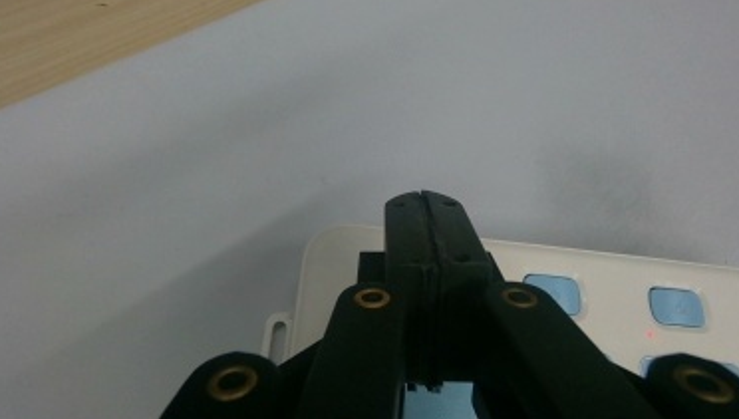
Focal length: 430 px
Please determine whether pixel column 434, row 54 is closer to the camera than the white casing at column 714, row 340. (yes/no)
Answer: no
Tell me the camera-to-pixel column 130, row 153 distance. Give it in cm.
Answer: Somewhere near 15.8 cm.
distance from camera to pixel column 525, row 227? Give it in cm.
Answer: The depth is 17.0 cm.
